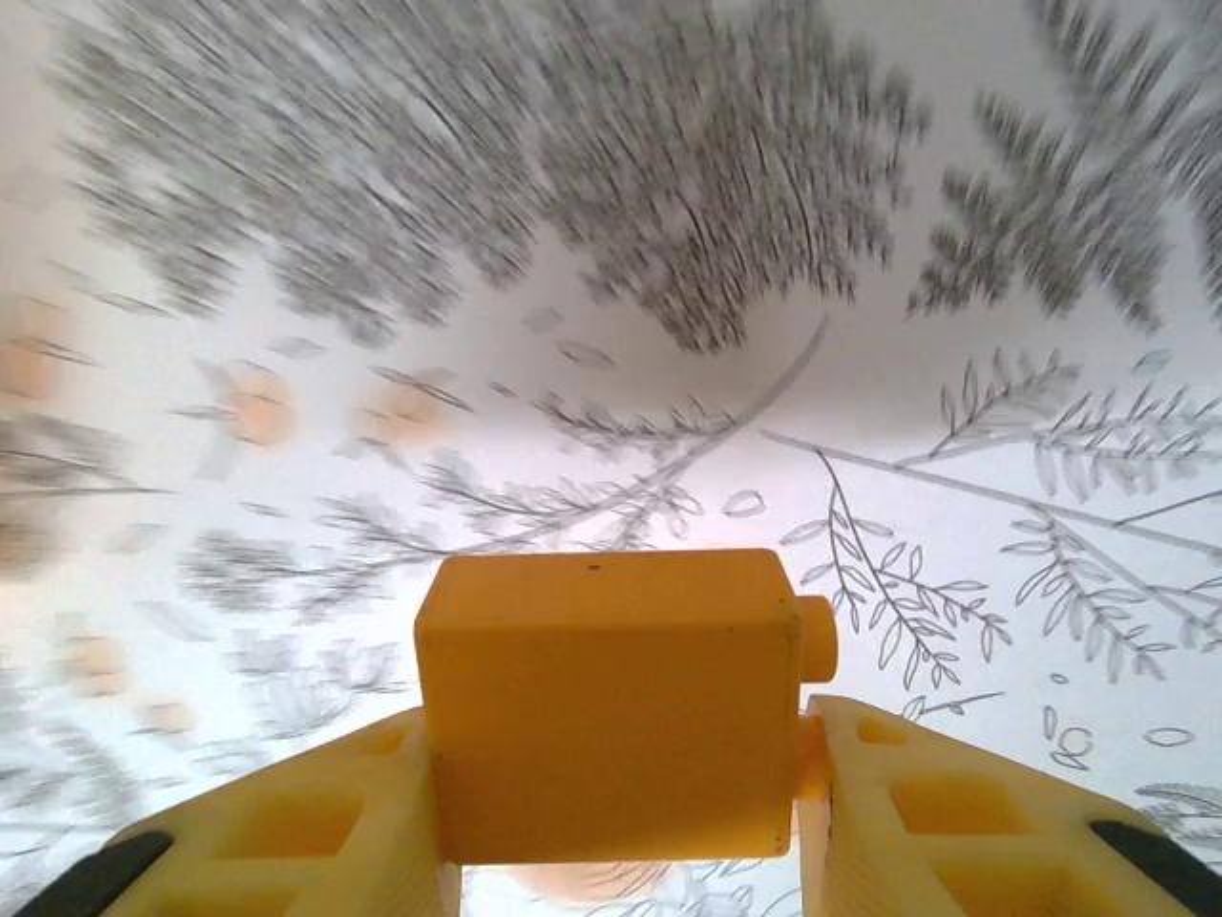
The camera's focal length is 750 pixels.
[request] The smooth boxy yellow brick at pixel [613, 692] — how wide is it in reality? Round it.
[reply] Around 0.04 m.
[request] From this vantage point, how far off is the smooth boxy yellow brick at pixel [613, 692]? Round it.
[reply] Around 0.08 m.
